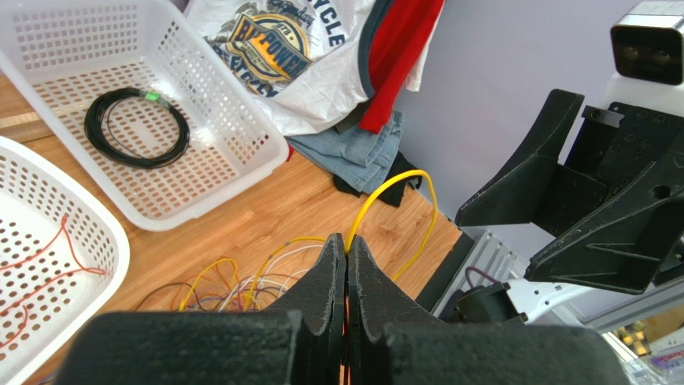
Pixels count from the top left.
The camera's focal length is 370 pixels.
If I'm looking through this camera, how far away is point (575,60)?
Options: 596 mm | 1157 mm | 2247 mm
596 mm
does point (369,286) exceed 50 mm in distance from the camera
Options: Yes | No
Yes
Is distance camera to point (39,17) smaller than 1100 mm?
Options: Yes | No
Yes
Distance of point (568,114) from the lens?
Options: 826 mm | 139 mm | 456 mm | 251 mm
251 mm
